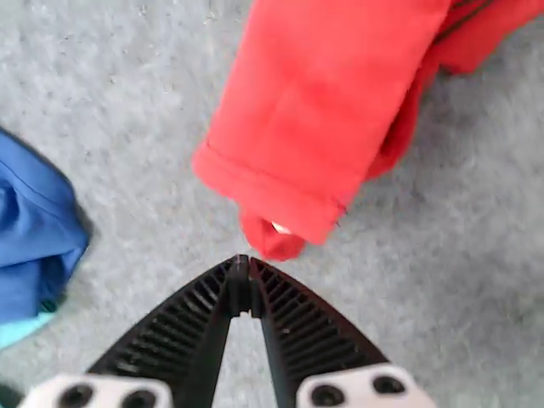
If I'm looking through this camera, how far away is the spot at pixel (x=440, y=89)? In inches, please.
Roughly 8.1 inches
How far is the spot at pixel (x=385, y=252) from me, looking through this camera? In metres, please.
Roughly 0.217 metres
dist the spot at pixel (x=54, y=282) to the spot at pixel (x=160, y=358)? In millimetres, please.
Roughly 186 millimetres
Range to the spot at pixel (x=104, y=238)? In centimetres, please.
Roughly 23.7 centimetres
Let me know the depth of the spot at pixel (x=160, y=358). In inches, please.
Roughly 3.3 inches
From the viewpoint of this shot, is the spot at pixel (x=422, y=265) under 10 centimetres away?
No
